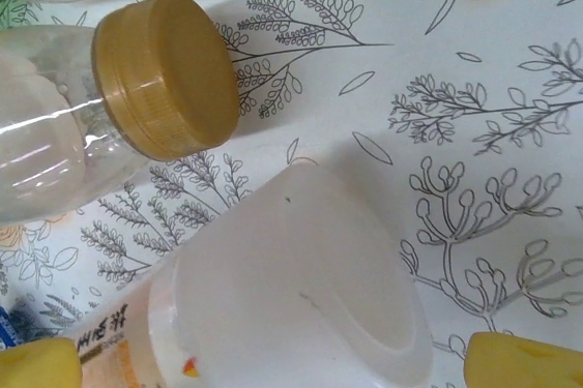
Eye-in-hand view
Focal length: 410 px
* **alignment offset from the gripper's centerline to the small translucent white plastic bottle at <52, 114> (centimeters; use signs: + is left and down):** (5.7, -4.8)
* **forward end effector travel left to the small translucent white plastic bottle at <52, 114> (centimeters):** 3.5
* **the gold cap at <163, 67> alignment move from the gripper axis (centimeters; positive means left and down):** (2.4, -6.1)
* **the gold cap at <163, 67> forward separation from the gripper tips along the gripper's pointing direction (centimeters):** 2.2
